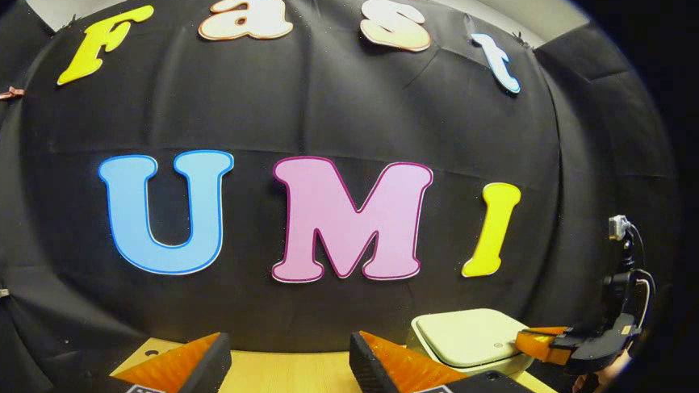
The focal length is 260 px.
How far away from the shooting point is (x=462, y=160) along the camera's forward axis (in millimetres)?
598

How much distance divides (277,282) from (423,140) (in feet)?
1.608

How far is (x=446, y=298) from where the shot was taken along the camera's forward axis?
614 mm

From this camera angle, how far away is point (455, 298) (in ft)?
2.046

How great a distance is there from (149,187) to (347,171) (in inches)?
16.57

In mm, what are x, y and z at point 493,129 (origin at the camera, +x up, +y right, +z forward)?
(212, 405, 611)

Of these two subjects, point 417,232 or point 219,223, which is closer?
point 219,223

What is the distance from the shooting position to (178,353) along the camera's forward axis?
84 millimetres

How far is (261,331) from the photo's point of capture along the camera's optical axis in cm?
54.1

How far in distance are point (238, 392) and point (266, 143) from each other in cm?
65.5

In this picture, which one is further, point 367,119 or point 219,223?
point 367,119

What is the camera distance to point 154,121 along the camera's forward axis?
41.1 centimetres

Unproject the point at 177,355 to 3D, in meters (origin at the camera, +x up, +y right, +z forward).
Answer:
(-0.088, -0.079, 0.081)

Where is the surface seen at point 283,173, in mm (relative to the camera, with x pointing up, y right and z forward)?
(52, -127, 492)

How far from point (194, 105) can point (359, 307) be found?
64.6cm

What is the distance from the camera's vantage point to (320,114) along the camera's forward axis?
19.95 inches

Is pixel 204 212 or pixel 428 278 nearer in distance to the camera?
pixel 204 212

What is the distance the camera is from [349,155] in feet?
1.726

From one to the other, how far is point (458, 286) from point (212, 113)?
757 mm

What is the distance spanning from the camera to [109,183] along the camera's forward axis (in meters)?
0.387

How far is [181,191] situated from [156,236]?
129mm
